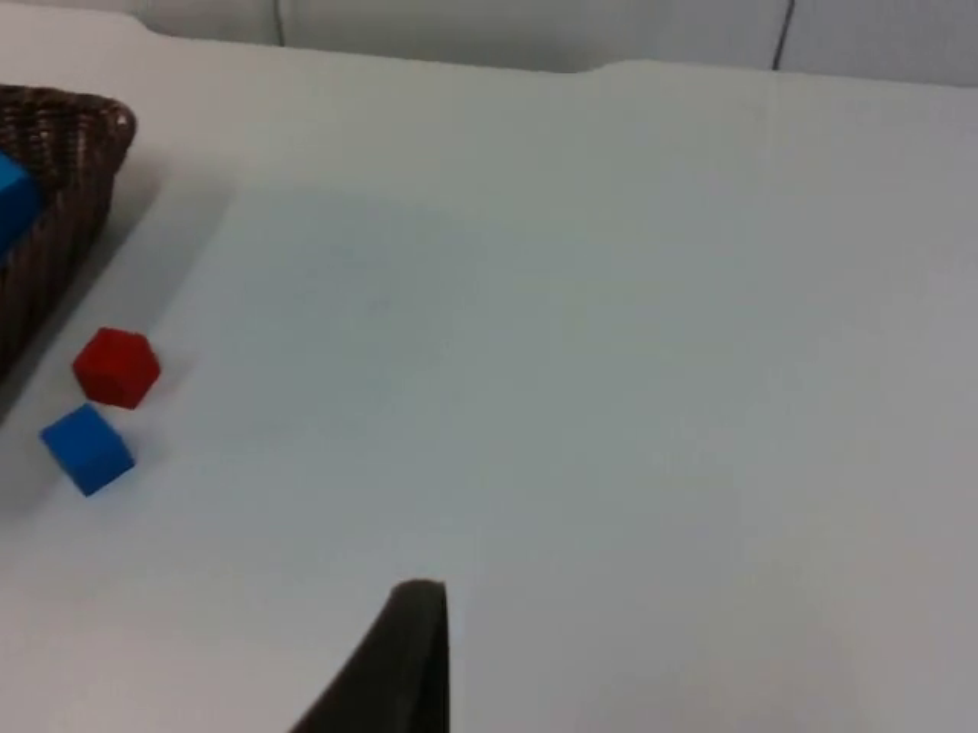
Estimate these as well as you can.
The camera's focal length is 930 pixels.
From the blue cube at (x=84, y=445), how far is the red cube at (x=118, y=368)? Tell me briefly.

Roughly 0.050 meters.

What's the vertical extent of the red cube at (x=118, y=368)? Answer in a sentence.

Its top is 0.029 meters up.

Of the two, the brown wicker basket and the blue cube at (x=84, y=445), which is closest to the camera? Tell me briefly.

the blue cube

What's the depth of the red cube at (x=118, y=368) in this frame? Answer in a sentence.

The depth is 0.494 meters.

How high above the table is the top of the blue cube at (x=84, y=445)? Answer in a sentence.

Its top is 0.027 meters up.

